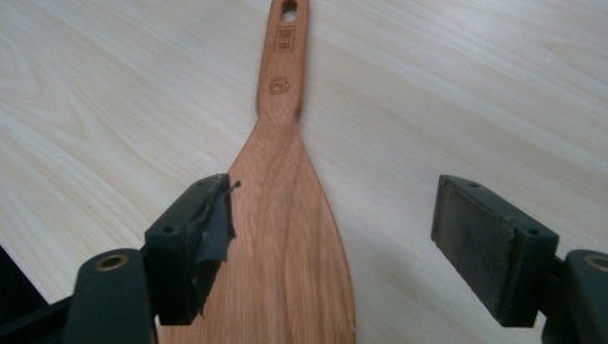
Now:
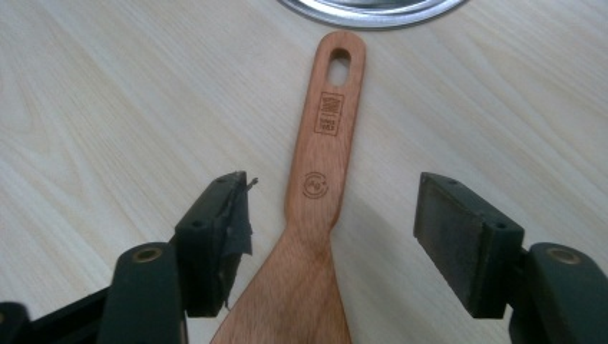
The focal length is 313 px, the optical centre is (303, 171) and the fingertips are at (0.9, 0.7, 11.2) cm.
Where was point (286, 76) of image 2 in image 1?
[249, 28]
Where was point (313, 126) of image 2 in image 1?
[273, 49]
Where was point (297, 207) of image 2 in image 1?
[266, 102]
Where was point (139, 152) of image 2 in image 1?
[133, 96]
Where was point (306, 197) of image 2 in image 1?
[272, 94]
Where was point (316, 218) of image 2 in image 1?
[282, 107]
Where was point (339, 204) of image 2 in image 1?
[300, 94]
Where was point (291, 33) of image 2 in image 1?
[251, 2]
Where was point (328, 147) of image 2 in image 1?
[286, 59]
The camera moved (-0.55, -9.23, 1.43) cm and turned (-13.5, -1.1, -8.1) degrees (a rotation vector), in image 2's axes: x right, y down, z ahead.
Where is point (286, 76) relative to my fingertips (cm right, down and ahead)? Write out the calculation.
In image 1: (249, 28)
Lens distortion: small
With the camera's turn undone = (249, 28) rotated by (13.5, 1.1, 8.1) degrees = (277, -80)
Disparity in y = -80 - 76 = -156 px
Pixels from centre = -80 - 171 = -251 px
Depth = (focal length * move down - pixels from centre * move ahead) / disparity = (313 * (-9.23) - (-251) * 1.43) / (-156) = (-2888.99 - (-358.93)) / (-156) = -2530.06 / (-156) = 16.2 cm
Right of the camera = (x - centre x) * depth / focal length = (286 - 303) * 16.2 / 313 = -0.9 cm
Down from the camera = (y - centre y) * depth / focal length = (76 - 171) * 16.2 / 313 = -4.9 cm
From the fingertips = (right, down, depth) - fingertips = (-0.9, -4.9, 16.2) - (0.9, 0.7, 11.2) = (-1.8, -5.6, 5.0) cm
Between the fingers? no
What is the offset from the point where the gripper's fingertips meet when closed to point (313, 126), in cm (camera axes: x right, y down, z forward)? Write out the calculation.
In image 1: (273, 49)
Lens distortion: small
With the camera's turn undone = (273, 49) rotated by (13.5, 1.1, 8.1) degrees = (301, -49)
Disparity in y = -49 - 126 = -175 px
Pixels from centre = -49 - 171 = -220 px
Depth = (focal length * move down - pixels from centre * move ahead) / disparity = (313 * (-9.23) - (-220) * 1.43) / (-175) = (-2888.99 - (-314.6)) / (-175) = -2574.39 / (-175) = 14.7 cm
Right of the camera = (x - centre x) * depth / focal length = (313 - 303) * 14.7 / 313 = 0.5 cm
Down from the camera = (y - centre y) * depth / focal length = (126 - 171) * 14.7 / 313 = -2.1 cm
From the fingertips = (right, down, depth) - fingertips = (0.5, -2.1, 14.7) - (0.9, 0.7, 11.2) = (-0.4, -2.8, 3.5) cm
Between the fingers? no
